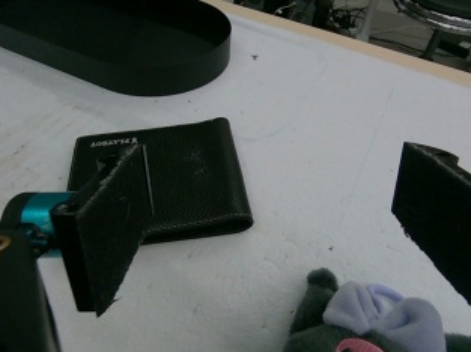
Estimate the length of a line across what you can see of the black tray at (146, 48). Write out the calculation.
True size ≈ 22.3 cm
Edge pixels: (8, 48), (229, 48)
Apparent size = 229 - 8 = 221 px
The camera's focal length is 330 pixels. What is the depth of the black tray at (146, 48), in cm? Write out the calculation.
Depth = focal length · true size / apparent size = 330 · 22.3 / 221 = 33.3 cm
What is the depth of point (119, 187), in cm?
8.4
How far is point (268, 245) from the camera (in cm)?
20.1
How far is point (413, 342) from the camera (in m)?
0.123
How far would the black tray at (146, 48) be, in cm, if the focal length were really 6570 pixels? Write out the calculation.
Depth = focal length · true size / apparent size = 6570 · 22.3 / 221 = 662.9 cm
